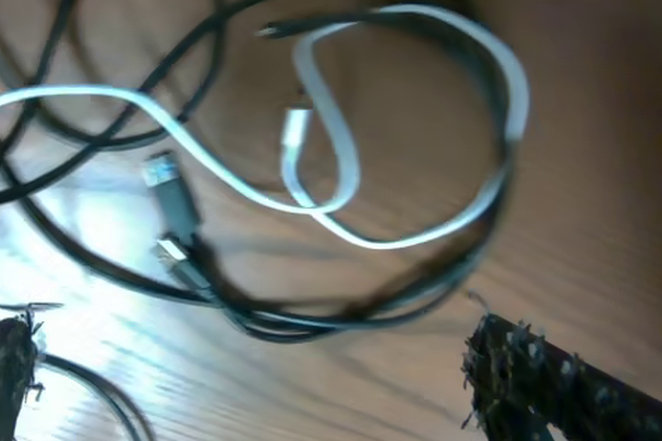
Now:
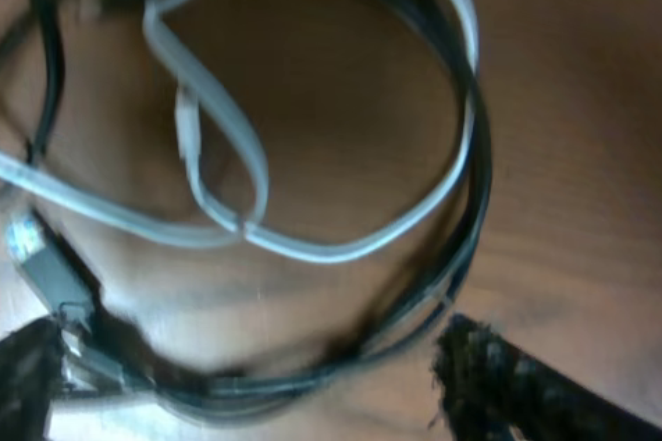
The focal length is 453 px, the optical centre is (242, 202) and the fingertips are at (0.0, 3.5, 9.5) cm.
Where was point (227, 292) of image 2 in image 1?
[286, 246]
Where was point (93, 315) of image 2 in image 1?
[191, 236]
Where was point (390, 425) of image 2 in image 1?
[371, 373]
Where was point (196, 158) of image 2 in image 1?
[294, 149]
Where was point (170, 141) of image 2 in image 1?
[275, 127]
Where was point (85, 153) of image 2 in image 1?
[216, 123]
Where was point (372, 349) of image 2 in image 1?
[376, 317]
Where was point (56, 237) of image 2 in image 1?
[181, 173]
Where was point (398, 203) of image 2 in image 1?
[425, 221]
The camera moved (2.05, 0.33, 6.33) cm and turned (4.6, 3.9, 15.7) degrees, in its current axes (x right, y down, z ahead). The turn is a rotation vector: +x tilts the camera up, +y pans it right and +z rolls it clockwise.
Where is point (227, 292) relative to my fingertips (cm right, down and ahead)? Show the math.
Match in image 1: (286, 246)
Lens distortion: small
With the camera's turn undone = (286, 246) rotated by (-4.6, -3.9, -15.7) degrees = (271, 273)
Disparity in x = 271 - 227 = 44 px
Pixels from centre = 271 - 242 = 29 px
Depth = (focal length * move right - pixels from centre * move ahead) / disparity = (453 * 2.05 - 29 * 6.33) / 44 = (928.65 - 183.57) / 44 = 745.08 / 44 = 16.9 cm
Right of the camera = (x - centre x) * depth / focal length = (227 - 242) * 16.9 / 453 = -0.6 cm
Down from the camera = (y - centre y) * depth / focal length = (292 - 202) * 16.9 / 453 = 3.4 cm
From the fingertips = (right, down, depth) - fingertips = (-0.6, 3.4, 16.9) - (0.0, 3.5, 9.5) = (-0.6, -0.1, 7.4) cm
Would the fingertips close on that exact spot? no
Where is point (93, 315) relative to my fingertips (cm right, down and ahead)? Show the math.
Match in image 1: (191, 236)
Lens distortion: small
With the camera's turn undone = (191, 236) rotated by (-4.6, -3.9, -15.7) degrees = (176, 290)
Disparity in x = 176 - 93 = 83 px
Pixels from centre = 176 - 242 = -66 px
Depth = (focal length * move right - pixels from centre * move ahead) / disparity = (453 * 2.05 - (-66) * 6.33) / 83 = (928.65 - (-417.78)) / 83 = 1346.43 / 83 = 16.2 cm
Right of the camera = (x - centre x) * depth / focal length = (93 - 242) * 16.2 / 453 = -5.3 cm
Down from the camera = (y - centre y) * depth / focal length = (315 - 202) * 16.2 / 453 = 4.0 cm
From the fingertips = (right, down, depth) - fingertips = (-5.3, 4.0, 16.2) - (0.0, 3.5, 9.5) = (-5.3, 0.5, 6.7) cm
Would the fingertips close on that exact spot? no
